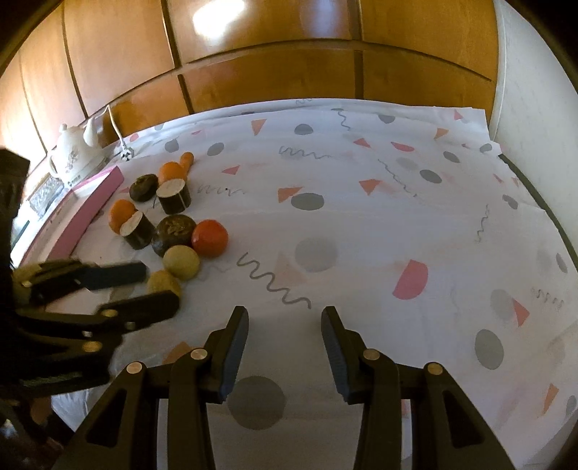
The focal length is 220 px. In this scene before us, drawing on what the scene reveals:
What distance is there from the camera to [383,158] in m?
0.244

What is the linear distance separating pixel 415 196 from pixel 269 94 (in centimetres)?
38.7

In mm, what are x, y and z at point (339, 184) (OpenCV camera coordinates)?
(56, -69, 215)

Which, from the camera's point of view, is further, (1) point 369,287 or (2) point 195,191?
(2) point 195,191

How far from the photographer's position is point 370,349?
0.260 ft

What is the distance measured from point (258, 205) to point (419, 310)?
16.1cm

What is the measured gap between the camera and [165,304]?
122 millimetres

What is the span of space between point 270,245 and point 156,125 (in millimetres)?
495

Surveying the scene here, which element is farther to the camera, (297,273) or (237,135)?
(237,135)

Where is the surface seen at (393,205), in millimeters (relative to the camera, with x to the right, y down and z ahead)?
(103, -44, 187)

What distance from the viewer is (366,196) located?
0.198 meters

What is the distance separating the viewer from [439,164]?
23.4 cm

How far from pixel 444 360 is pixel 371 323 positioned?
56 millimetres

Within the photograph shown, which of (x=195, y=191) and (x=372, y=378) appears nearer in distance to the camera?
(x=372, y=378)

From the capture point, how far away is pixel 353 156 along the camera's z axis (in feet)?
0.827

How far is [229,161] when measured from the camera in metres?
0.279

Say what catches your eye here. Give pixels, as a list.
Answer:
- white teapot (78, 156)

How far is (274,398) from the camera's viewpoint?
3.88 inches
